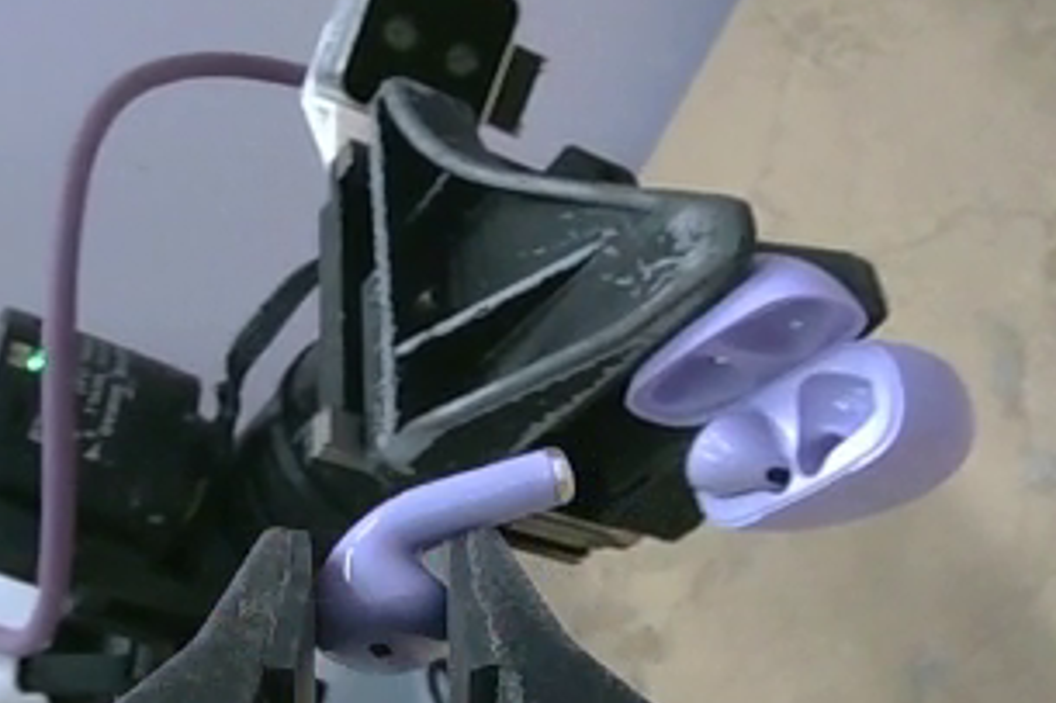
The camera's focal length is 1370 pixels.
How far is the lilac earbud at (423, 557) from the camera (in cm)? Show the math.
Physical size ~ 2.8 cm
Edge pixels: (341, 655), (504, 462)
Size in the image = sqrt((504 - 341)**2 + (655 - 462)**2) = 253 px
Distance = focal length * physical size / size in the image = 1370 * 2.8 / 253 = 15.2 cm
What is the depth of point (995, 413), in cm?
40.1
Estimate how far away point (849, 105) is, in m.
0.518
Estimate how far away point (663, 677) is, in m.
0.528
